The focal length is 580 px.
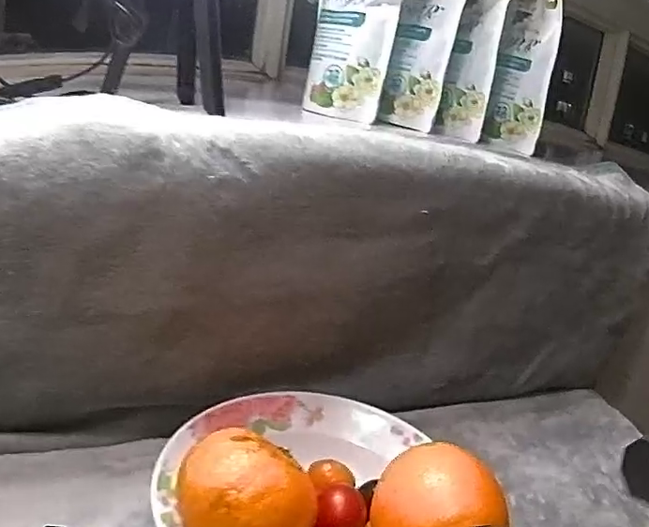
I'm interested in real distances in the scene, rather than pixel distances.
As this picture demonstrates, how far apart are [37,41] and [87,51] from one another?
0.099 m

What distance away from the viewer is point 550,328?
45.1cm

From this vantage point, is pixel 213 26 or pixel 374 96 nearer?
pixel 213 26

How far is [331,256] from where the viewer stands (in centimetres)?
34.5

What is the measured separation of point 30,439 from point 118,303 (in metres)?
0.113

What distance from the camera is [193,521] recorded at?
0.233 meters

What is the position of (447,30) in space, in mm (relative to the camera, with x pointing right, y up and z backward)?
(118, 224, -508)

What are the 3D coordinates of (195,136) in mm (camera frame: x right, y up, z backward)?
(-67, 70, -302)

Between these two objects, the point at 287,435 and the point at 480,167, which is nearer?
the point at 287,435

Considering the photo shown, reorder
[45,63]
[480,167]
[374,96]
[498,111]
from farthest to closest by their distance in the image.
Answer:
[45,63] > [498,111] > [374,96] > [480,167]

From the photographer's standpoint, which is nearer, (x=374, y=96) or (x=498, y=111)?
(x=374, y=96)

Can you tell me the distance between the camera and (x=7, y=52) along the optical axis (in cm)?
90.4

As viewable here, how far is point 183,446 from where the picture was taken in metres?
0.302

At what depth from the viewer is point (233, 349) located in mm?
339

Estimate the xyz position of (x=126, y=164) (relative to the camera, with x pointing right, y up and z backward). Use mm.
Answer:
(-99, 53, -281)

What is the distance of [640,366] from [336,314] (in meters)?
0.396

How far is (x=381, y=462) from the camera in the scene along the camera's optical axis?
338mm

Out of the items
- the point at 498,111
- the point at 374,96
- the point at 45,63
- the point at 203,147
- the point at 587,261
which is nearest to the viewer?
the point at 203,147

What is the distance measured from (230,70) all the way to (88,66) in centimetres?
25.6

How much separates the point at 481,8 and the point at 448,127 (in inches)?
5.18

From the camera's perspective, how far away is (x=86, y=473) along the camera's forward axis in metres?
0.302

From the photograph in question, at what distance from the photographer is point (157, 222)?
11.43 inches

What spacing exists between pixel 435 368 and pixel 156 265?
0.225m
